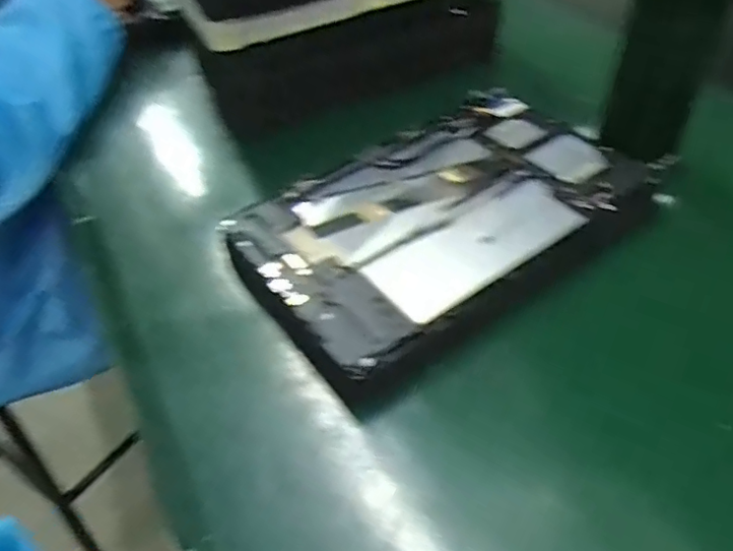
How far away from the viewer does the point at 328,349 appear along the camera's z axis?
0.307m

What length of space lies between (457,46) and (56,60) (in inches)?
13.42

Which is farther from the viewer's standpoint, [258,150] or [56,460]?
[56,460]

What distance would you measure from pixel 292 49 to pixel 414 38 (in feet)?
0.356

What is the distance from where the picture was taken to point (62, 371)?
704 mm

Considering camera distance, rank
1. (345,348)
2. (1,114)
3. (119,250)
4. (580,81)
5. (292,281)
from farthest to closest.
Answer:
(580,81), (1,114), (119,250), (292,281), (345,348)

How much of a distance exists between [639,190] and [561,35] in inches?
9.45

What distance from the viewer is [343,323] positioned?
12.49 inches

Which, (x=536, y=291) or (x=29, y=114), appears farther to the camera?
(x=29, y=114)

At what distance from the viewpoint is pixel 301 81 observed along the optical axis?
1.634 feet

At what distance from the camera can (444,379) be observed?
347 millimetres

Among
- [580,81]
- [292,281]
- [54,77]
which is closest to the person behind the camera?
[292,281]

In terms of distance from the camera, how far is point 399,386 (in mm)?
326

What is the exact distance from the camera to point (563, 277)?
0.370m

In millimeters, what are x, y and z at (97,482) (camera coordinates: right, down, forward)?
(-409, 314, 936)

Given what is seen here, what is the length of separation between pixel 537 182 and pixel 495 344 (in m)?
0.112

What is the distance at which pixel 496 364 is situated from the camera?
367 millimetres

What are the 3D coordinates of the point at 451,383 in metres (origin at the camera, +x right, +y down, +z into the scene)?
(0.049, 0.062, 0.352)

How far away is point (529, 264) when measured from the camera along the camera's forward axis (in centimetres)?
34.8

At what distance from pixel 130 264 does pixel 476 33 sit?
34.9 cm

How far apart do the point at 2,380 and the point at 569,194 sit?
0.622 meters

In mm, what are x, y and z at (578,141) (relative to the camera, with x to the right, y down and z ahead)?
(147, -93, 427)

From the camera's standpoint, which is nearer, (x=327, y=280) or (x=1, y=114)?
(x=327, y=280)
